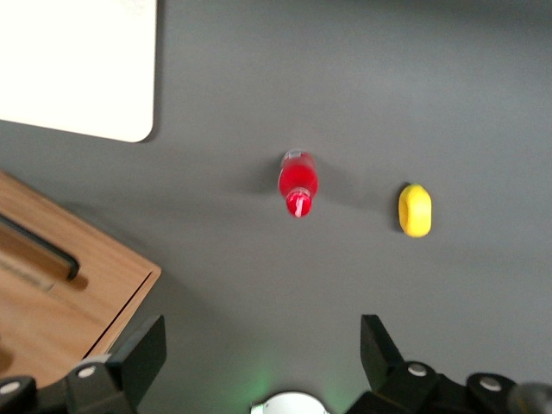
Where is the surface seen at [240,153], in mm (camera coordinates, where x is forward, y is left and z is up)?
(527, 63, 85)

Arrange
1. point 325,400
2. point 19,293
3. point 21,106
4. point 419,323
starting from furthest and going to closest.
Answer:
point 325,400, point 419,323, point 21,106, point 19,293

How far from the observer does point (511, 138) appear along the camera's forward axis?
0.507 metres

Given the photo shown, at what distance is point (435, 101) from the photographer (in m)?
0.491

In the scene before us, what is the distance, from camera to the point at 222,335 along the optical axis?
658 mm

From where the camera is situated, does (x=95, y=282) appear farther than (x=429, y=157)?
No

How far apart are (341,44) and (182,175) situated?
312 mm

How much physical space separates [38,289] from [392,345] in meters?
0.474

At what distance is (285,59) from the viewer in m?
0.475

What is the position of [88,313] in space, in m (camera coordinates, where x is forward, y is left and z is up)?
(0.443, 0.258, -0.143)

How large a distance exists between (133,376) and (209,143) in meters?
0.443

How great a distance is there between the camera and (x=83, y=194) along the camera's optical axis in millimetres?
559

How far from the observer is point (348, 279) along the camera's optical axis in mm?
604

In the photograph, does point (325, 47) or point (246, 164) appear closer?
point (325, 47)

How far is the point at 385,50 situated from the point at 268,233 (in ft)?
1.096

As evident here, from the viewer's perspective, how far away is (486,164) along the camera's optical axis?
0.522m

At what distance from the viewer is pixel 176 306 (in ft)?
2.084

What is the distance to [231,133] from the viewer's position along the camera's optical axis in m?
0.515

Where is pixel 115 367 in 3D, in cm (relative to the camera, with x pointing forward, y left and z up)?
(10.5, 5.3, -5.1)

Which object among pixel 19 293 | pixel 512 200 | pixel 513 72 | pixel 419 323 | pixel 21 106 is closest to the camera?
pixel 19 293

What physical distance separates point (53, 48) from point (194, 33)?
207 millimetres

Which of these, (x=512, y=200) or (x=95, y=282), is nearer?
(x=95, y=282)

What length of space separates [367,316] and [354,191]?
1.378 ft
